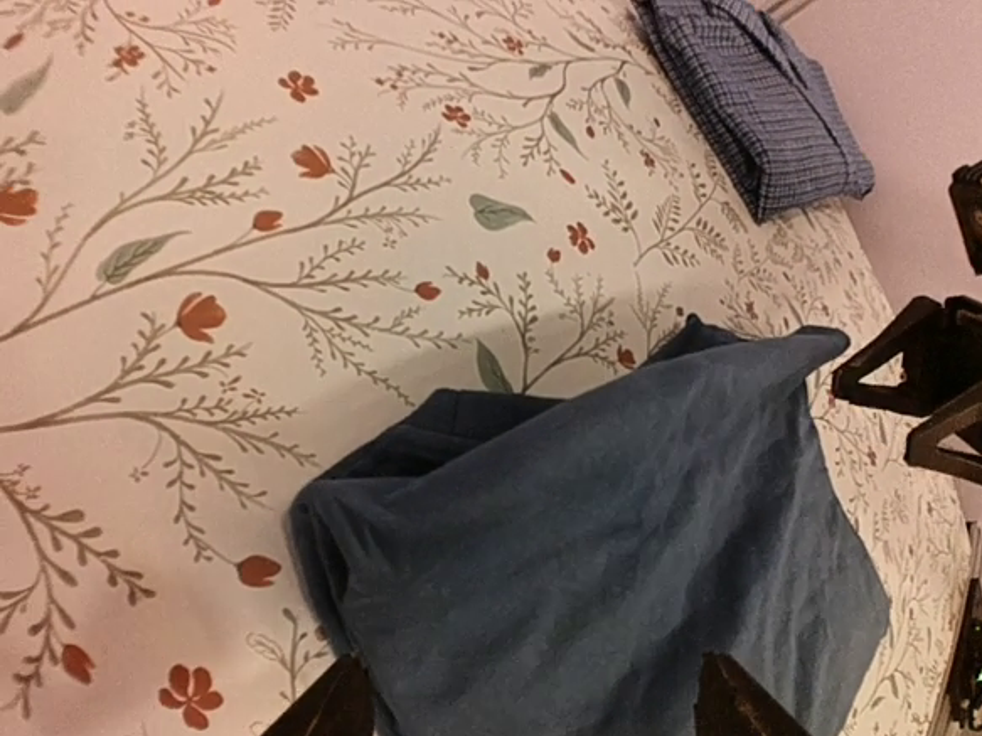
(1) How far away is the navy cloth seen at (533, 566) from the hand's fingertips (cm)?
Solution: The gap is 7.0 cm.
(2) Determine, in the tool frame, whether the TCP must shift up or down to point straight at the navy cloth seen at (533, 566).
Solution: The gripper should go down.
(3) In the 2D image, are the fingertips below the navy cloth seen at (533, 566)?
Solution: Yes.
